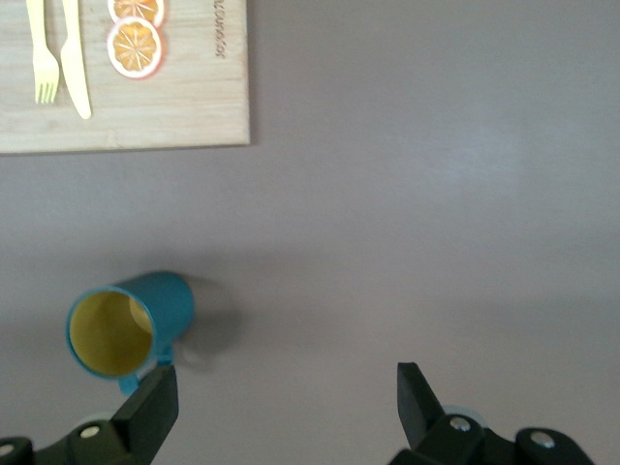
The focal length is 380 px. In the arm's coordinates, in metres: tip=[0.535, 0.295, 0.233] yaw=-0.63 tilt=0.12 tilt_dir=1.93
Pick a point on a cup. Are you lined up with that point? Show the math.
Cup: pixel (126, 324)
Spot straight below the gripper: (322, 279)
Error right in the image ≈ -0.205 m
Error up in the image ≈ -0.044 m
Image right, in the arm's axes = (cos(yaw), sin(yaw)) = (cos(-0.63), sin(-0.63)) = (0.808, -0.589)
Image up, in the arm's axes = (-sin(yaw), cos(yaw)) = (0.589, 0.808)
Move = error right × image right + error up × image up = -0.205 × (0.808, -0.589) + (-0.044) × (0.589, 0.808) = (-0.192, 0.085) m
Goal = tip + move = (0.535, 0.295) + (-0.192, 0.085) = (0.343, 0.380) m
Length of the move = √((-0.192)² + 0.085²) = 0.210 m
Lined up (within 0.02 m)? 0.210 ≥ 0.02, so no
